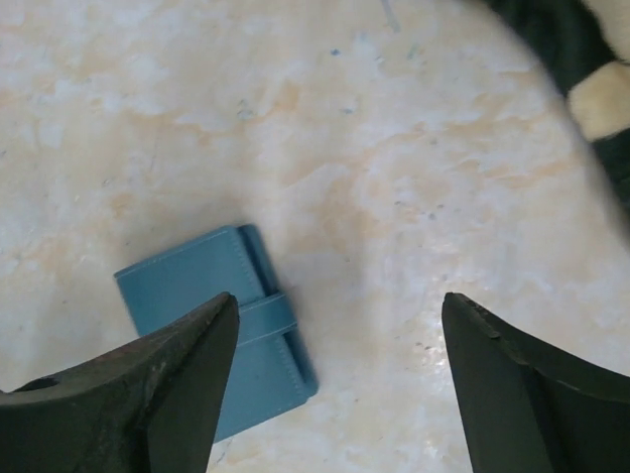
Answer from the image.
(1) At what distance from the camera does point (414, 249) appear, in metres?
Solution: 0.248 m
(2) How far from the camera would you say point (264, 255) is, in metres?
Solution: 0.251 m
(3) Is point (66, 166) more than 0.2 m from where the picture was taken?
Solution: Yes
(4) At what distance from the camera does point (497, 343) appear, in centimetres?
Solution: 9.6 cm
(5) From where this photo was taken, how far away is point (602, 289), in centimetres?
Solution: 24.2 cm
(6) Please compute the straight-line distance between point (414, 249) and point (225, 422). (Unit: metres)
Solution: 0.140 m
